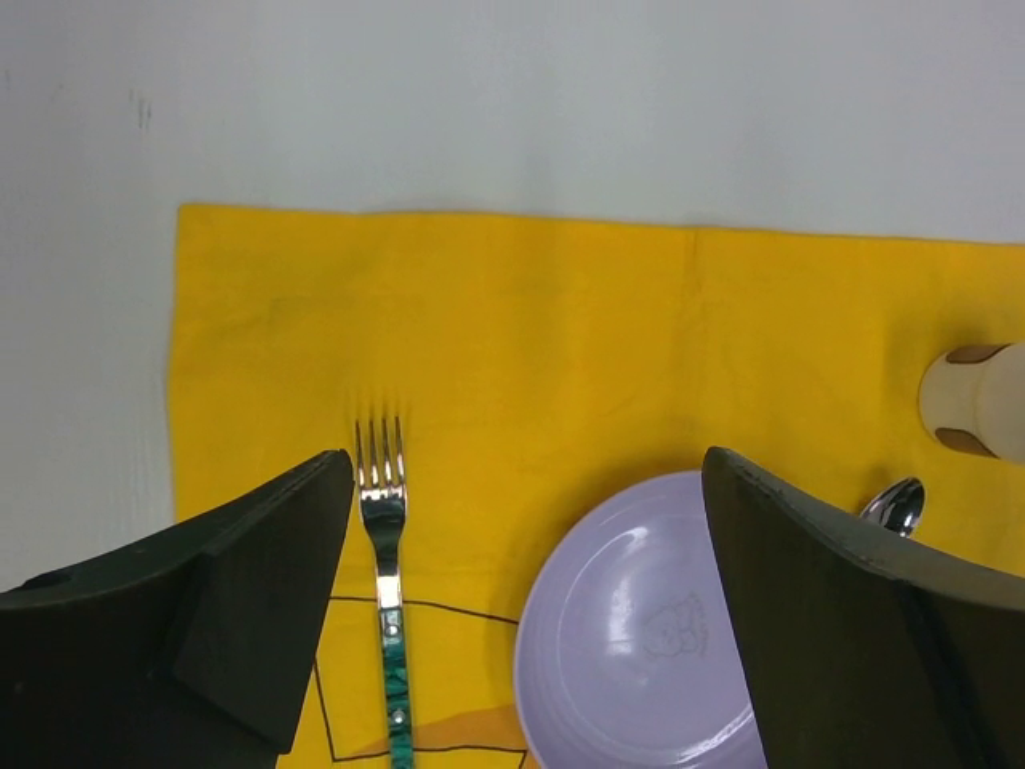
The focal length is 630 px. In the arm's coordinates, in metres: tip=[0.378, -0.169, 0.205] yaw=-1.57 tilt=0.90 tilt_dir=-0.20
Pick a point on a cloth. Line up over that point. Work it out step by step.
Cloth: at (561, 364)
Where the gripper would land: (444, 423)
Offset right in the image ≈ 0.063 m
Offset up in the image ≈ 0.031 m
Image right, in the arm's axes = (cos(yaw), sin(yaw)) = (cos(-1.57), sin(-1.57)) = (0.001, -1.000)
Image up, in the arm's axes = (-sin(yaw), cos(yaw)) = (1.000, 0.001)
Move = offset right × image right + offset up × image up = 0.063 × (0.001, -1.000) + 0.031 × (1.000, 0.001) = (0.031, -0.063) m
New position = tip + move = (0.378, -0.169) + (0.031, -0.063) = (0.409, -0.232) m
Length of the move = √(0.031² + (-0.063)²) = 0.070 m
Lined up before moving (within 0.02 m)? 0.070 ≥ 0.02, so no
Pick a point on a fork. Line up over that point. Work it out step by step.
Fork: at (381, 497)
Where the gripper would land: (444, 423)
Offset right in the image ≈ -0.033 m
Offset up in the image ≈ -0.037 m
Image right, in the arm's axes = (cos(yaw), sin(yaw)) = (cos(-1.57), sin(-1.57)) = (0.001, -1.000)
Image up, in the arm's axes = (-sin(yaw), cos(yaw)) = (1.000, 0.001)
Move = offset right × image right + offset up × image up = -0.033 × (0.001, -1.000) + (-0.037) × (1.000, 0.001) = (-0.037, 0.033) m
New position = tip + move = (0.378, -0.169) + (-0.037, 0.033) = (0.341, -0.136) m
Length of the move = √((-0.037)² + 0.033²) = 0.050 m
Lined up before moving (within 0.02 m)? 0.050 ≥ 0.02, so no
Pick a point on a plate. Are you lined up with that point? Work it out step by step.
Plate: at (628, 660)
Where the gripper would land: (444, 423)
Offset right in the image ≈ 0.104 m
Offset up in the image ≈ -0.137 m
Image right, in the arm's axes = (cos(yaw), sin(yaw)) = (cos(-1.57), sin(-1.57)) = (0.001, -1.000)
Image up, in the arm's axes = (-sin(yaw), cos(yaw)) = (1.000, 0.001)
Move = offset right × image right + offset up × image up = 0.104 × (0.001, -1.000) + (-0.137) × (1.000, 0.001) = (-0.137, -0.104) m
New position = tip + move = (0.378, -0.169) + (-0.137, -0.104) = (0.241, -0.273) m
Length of the move = √((-0.137)² + (-0.104)²) = 0.172 m
Lined up (within 0.02 m)? 0.172 ≥ 0.02, so no
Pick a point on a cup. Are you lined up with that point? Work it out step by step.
Cup: at (972, 388)
Where the gripper would land: (444, 423)
Offset right in the image ≈ 0.301 m
Offset up in the image ≈ 0.017 m
Image right, in the arm's axes = (cos(yaw), sin(yaw)) = (cos(-1.57), sin(-1.57)) = (0.001, -1.000)
Image up, in the arm's axes = (-sin(yaw), cos(yaw)) = (1.000, 0.001)
Move = offset right × image right + offset up × image up = 0.301 × (0.001, -1.000) + 0.017 × (1.000, 0.001) = (0.017, -0.301) m
New position = tip + move = (0.378, -0.169) + (0.017, -0.301) = (0.395, -0.470) m
Length of the move = √(0.017² + (-0.301)²) = 0.301 m
Lined up (within 0.02 m)? 0.301 ≥ 0.02, so no
